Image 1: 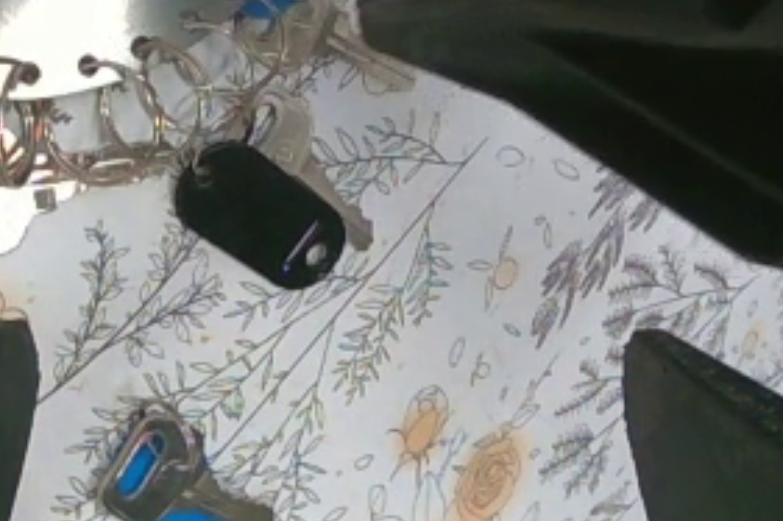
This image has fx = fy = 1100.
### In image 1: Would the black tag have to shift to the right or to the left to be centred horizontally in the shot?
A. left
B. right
B

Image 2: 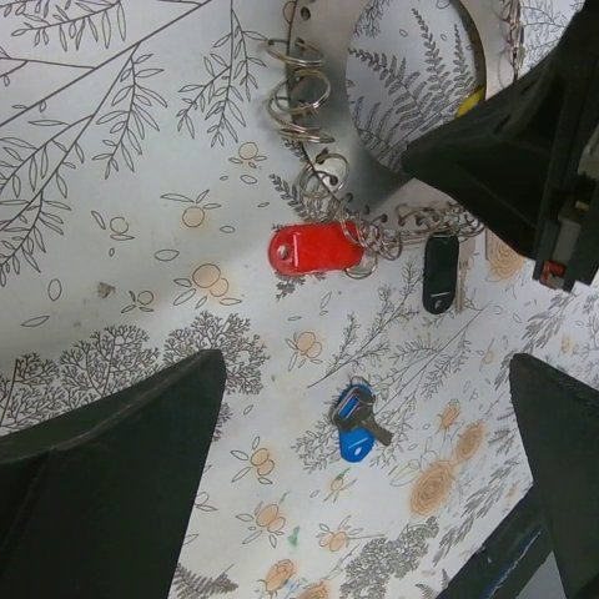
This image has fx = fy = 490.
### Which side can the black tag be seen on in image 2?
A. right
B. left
A

